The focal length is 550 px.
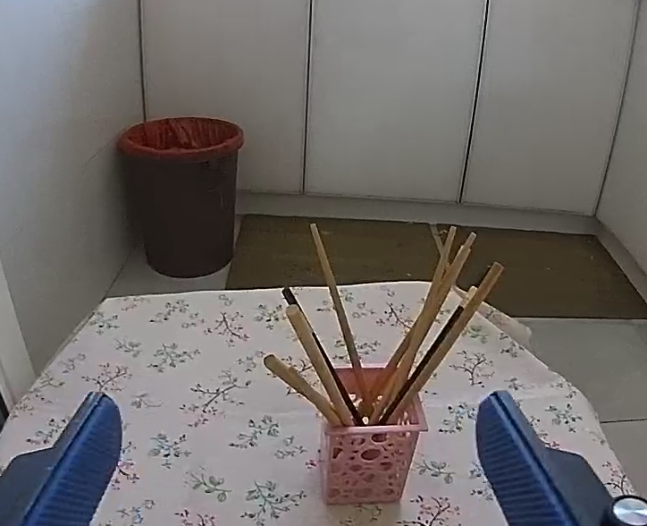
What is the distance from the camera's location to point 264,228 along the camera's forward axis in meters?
1.389

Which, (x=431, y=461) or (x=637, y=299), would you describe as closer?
(x=431, y=461)

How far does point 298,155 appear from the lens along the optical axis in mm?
1337

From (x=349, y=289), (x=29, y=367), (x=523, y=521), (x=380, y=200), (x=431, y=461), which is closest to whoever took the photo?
(x=523, y=521)

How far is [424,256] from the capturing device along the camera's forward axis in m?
1.319

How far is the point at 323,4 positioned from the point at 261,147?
379 millimetres

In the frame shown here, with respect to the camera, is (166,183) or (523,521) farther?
(166,183)

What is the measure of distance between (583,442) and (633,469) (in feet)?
1.332

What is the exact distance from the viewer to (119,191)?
3.779ft

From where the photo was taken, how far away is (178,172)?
104.6 cm

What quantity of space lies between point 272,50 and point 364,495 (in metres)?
1.029

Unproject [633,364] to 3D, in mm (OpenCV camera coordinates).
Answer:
(646, 211, 1005)

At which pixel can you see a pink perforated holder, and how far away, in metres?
(374, 455), 0.413 metres

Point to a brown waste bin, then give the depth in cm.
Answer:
(180, 196), 108.2 cm

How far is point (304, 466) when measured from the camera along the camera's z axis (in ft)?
1.559

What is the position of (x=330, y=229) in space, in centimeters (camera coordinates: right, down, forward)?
(1.7, -8.6, 140.7)

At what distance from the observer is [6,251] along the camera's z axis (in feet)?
2.307

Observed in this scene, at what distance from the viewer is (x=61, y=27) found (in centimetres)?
78.6

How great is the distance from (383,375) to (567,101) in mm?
1086
